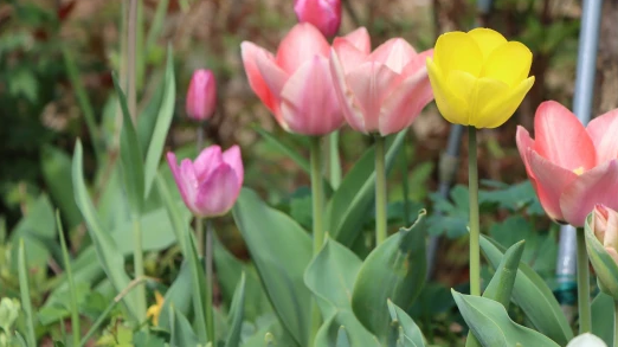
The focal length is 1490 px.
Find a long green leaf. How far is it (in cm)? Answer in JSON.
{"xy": [161, 124], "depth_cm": 117.7}
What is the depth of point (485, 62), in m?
0.915
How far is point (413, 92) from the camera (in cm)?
97.3
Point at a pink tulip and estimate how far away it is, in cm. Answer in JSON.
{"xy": [584, 160], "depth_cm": 92.6}
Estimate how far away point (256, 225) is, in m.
1.097
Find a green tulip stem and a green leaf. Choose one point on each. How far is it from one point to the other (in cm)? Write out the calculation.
Green tulip stem: pixel (132, 109), depth ≈ 118.4 cm
Green leaf: pixel (100, 231), depth ≈ 114.2 cm
Offset in the image plane ≈ 9.3 cm
Depth offset = 118.4 - 114.2 = 4.2 cm
Straight-line distance = sqrt(offset in the image plane^2 + depth offset^2) = sqrt(9.3^2 + 4.2^2) = 10.2 cm
